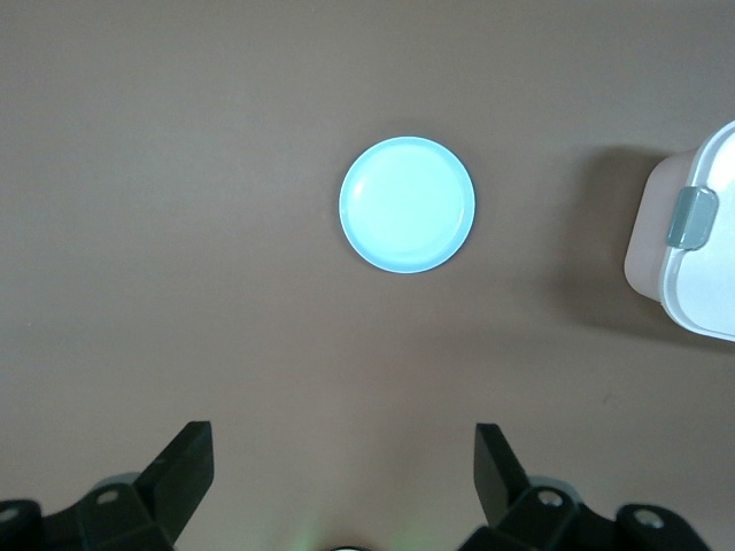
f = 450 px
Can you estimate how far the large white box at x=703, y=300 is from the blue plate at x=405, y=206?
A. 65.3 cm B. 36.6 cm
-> B. 36.6 cm
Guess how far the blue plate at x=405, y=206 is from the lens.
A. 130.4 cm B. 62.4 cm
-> B. 62.4 cm
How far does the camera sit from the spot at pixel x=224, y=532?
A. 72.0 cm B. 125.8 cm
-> A. 72.0 cm
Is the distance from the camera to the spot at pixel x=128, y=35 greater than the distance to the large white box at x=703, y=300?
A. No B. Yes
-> B. Yes
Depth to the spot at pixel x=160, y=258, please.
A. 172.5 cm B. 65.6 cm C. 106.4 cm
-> B. 65.6 cm
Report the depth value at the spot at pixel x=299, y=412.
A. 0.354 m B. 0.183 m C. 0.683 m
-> C. 0.683 m
